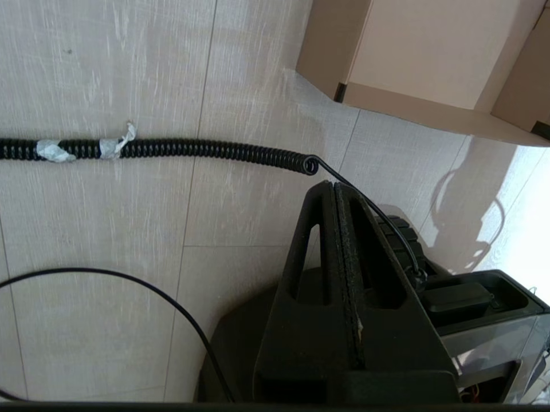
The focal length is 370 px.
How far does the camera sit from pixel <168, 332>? It's roughly 22.7 in from the lens.
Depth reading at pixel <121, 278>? The camera is 19.9 in from pixel <121, 278>.
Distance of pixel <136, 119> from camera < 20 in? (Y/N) Y
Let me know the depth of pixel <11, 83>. It's about 14.1 in away.
